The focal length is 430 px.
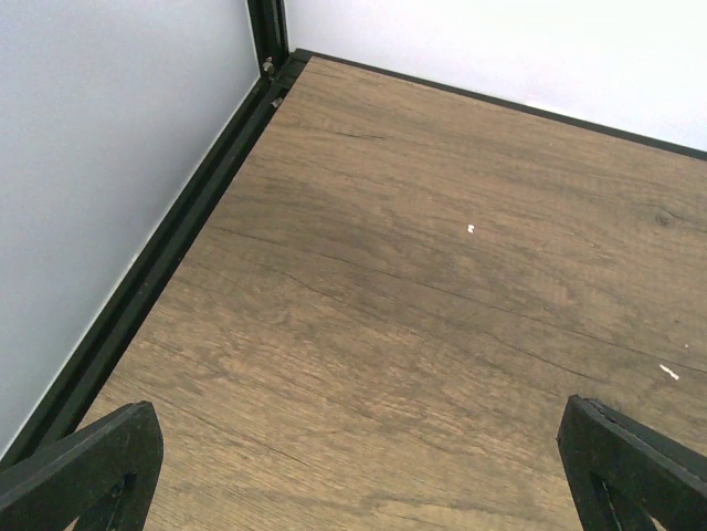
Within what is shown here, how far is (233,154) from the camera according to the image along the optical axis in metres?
0.437

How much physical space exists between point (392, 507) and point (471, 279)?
0.176 metres

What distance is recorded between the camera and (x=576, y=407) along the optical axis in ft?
0.291

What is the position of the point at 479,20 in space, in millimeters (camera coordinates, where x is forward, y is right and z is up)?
(418, 119, 242)

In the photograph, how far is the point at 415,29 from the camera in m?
0.448

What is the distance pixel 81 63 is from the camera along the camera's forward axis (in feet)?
0.952

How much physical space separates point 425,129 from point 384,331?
0.710ft

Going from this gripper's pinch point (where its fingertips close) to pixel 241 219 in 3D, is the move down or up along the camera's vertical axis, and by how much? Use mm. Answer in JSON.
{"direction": "up", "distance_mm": 77}

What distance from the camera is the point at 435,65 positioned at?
1.557 feet

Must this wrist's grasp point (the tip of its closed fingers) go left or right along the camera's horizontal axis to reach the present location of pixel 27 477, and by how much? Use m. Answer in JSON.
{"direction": "left", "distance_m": 0.048}

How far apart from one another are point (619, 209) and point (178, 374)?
0.395 m

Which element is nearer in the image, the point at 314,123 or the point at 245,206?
the point at 245,206

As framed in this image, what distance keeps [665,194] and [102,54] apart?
0.487m

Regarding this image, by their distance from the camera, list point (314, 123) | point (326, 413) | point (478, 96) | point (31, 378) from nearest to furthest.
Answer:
point (326, 413), point (31, 378), point (314, 123), point (478, 96)

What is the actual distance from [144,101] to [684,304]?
1.548ft

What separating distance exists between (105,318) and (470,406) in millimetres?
305

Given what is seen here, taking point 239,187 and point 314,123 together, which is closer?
point 239,187

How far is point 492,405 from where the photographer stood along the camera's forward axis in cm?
30.2

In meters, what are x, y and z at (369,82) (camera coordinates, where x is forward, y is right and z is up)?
(0.459, 0.012, 0.199)

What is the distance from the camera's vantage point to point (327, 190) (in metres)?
0.387

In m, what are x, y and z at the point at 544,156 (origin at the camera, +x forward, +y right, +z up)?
(0.418, 0.181, 0.109)

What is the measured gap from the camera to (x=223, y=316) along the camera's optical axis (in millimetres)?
326

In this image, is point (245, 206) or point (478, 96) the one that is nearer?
point (245, 206)

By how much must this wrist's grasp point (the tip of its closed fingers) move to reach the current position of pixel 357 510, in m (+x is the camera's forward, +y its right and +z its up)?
(0.172, -0.001, -0.115)

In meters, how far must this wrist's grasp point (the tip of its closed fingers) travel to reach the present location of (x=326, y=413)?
0.210

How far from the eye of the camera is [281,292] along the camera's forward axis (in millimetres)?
338

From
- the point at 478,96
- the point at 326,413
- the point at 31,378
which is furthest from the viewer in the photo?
the point at 478,96
